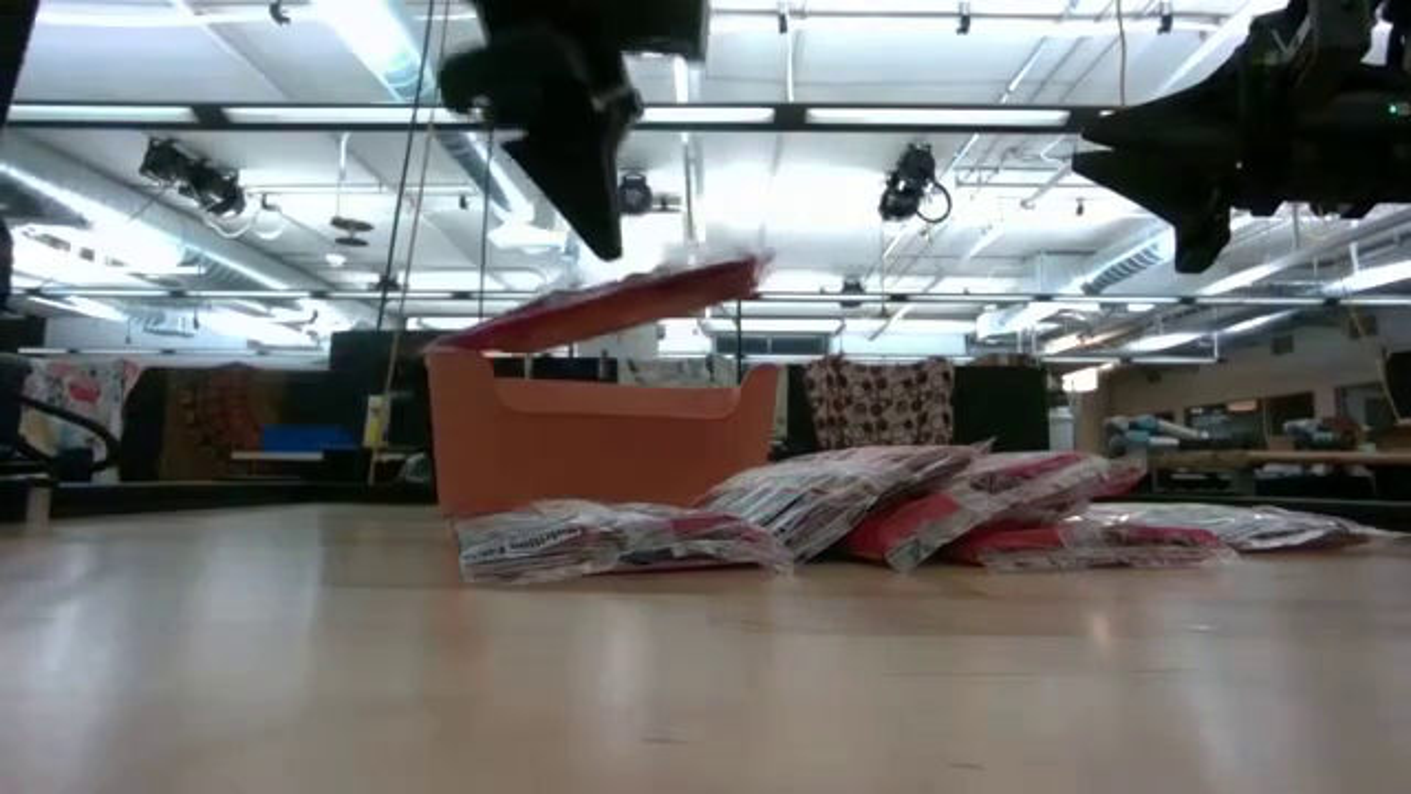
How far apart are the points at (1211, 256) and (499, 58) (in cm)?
42.7
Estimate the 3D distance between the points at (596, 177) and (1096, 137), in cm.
27.7
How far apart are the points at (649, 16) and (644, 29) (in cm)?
0.6
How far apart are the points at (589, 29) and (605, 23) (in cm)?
0.9
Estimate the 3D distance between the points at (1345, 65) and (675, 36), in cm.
28.8
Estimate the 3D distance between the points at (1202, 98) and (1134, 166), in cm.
5.1
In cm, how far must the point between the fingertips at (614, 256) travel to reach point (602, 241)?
1.2
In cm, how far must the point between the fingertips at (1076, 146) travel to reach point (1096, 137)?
2.2
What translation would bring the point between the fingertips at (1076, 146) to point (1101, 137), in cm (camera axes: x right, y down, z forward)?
0.1, 0.3, -2.3
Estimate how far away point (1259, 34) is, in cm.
40.1
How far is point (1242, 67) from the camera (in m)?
0.359
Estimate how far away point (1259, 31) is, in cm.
40.1
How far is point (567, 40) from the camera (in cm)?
27.6
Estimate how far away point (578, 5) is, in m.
0.329
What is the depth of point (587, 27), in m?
0.332
